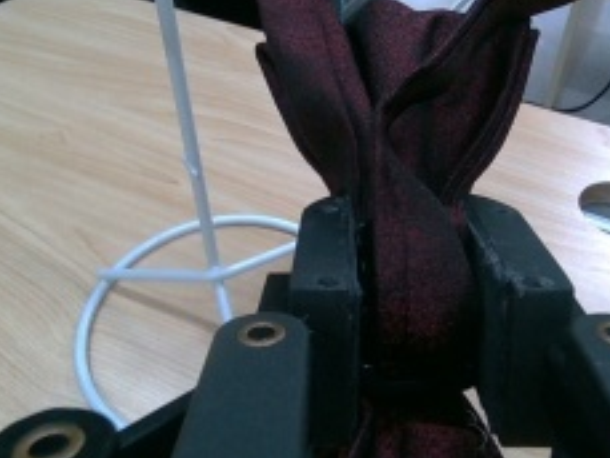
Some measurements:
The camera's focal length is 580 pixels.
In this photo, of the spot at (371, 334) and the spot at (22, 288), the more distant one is the spot at (22, 288).
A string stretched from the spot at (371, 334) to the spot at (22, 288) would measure 265 mm.
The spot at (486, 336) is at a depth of 83 mm.
